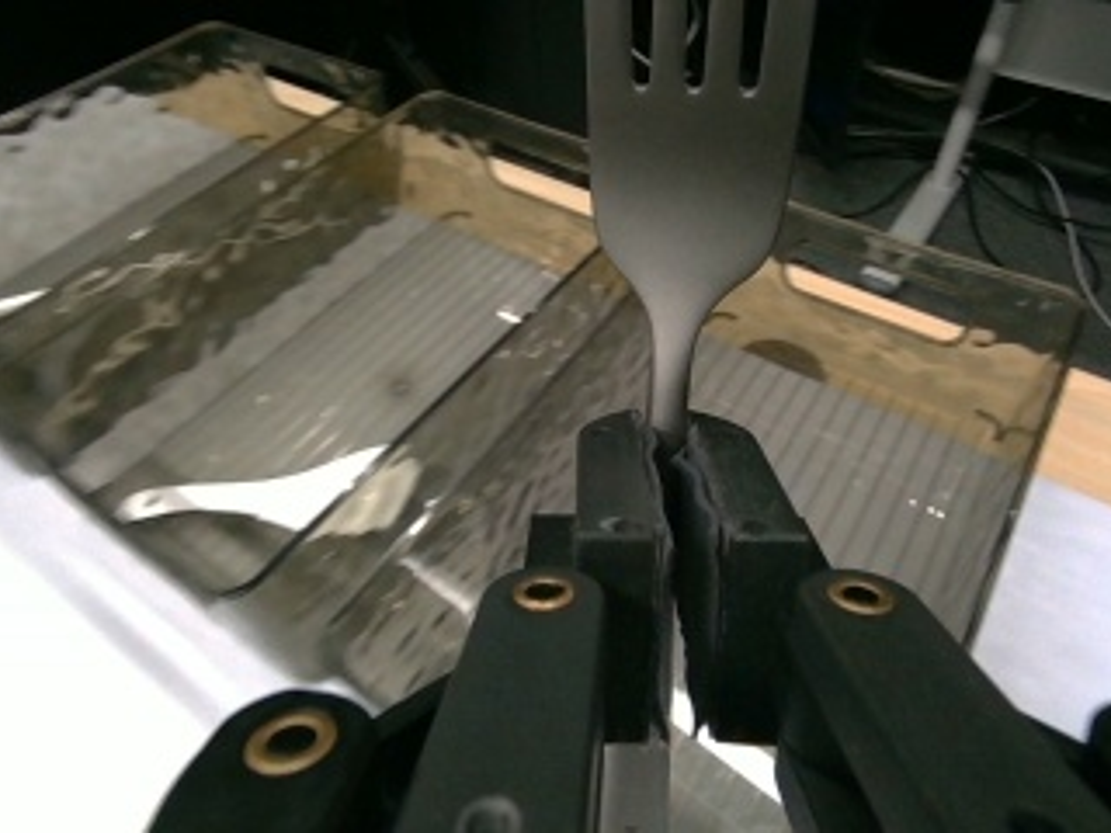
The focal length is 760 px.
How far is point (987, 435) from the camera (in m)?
0.332
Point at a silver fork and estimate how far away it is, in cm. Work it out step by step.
Location: (689, 140)
Edges: (598, 225), (779, 225)
Size in pixels = 779 − 598 = 181 px
Actual size ≈ 2.2 cm
Depth = focal length × actual size / size in pixels = 760 × 2.2 / 181 = 9.2 cm
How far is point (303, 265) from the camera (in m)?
0.409
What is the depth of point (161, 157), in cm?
48.1
